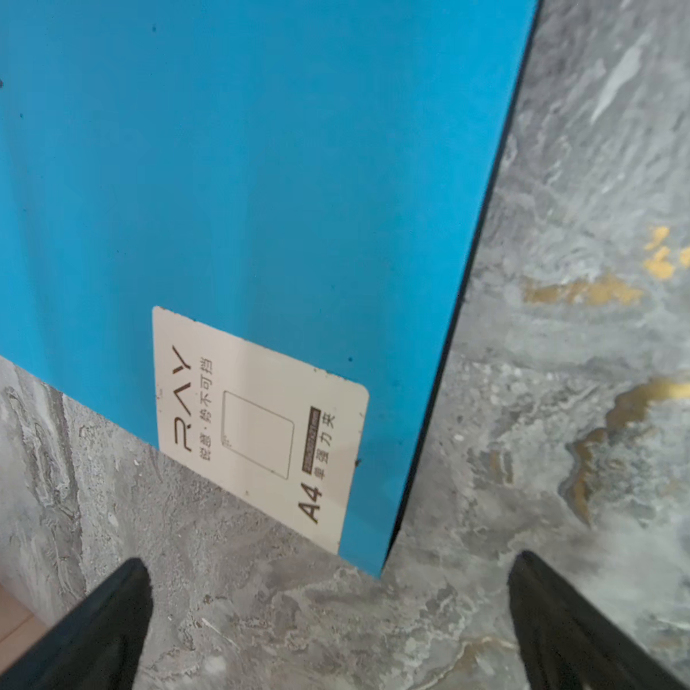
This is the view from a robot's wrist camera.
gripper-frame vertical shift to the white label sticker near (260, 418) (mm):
15 up
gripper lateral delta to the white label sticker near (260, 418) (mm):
21 left
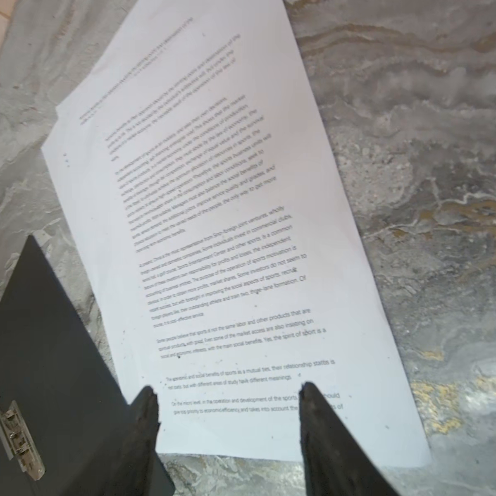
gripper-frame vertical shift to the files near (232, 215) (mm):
13 up
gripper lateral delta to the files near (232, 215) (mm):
8 right
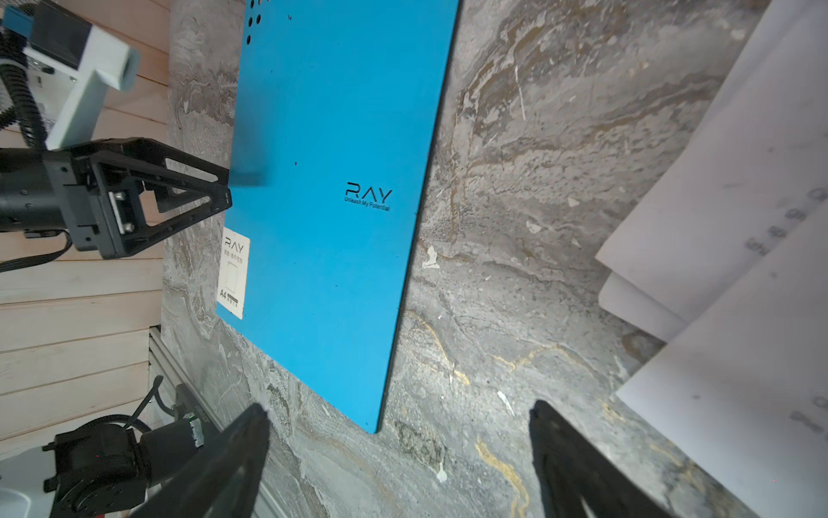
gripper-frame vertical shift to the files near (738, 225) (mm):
51 up
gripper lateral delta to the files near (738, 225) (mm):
120 right
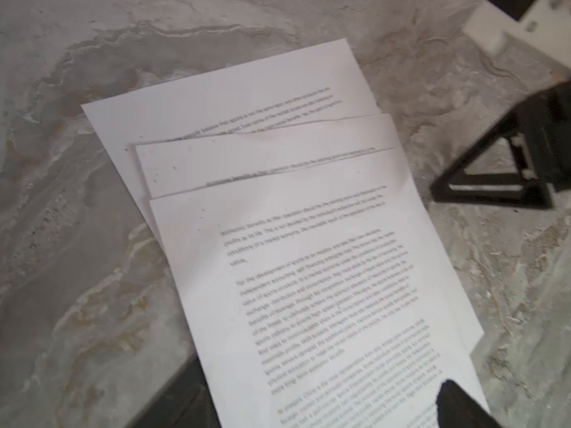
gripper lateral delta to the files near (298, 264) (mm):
15 left
